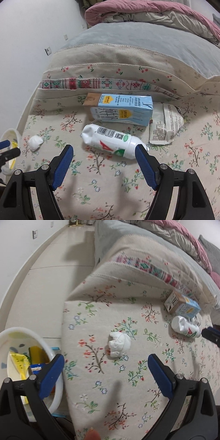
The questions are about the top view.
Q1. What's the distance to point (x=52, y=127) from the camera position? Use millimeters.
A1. Point (x=52, y=127) appears at a camera distance of 227 mm.

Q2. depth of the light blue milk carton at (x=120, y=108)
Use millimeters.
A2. The picture puts the light blue milk carton at (x=120, y=108) at a depth of 168 mm.

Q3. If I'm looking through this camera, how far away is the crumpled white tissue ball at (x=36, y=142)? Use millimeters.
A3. The depth of the crumpled white tissue ball at (x=36, y=142) is 189 mm.

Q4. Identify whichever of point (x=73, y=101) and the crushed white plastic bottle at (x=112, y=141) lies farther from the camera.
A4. Measured from the camera, the farther of point (x=73, y=101) and the crushed white plastic bottle at (x=112, y=141) is point (x=73, y=101).

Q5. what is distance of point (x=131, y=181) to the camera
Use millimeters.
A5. The camera sees point (x=131, y=181) at a depth of 144 mm.

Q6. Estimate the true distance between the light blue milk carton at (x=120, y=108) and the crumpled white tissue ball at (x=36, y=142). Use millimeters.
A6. Going straight from the light blue milk carton at (x=120, y=108) to the crumpled white tissue ball at (x=36, y=142) covers 205 mm.

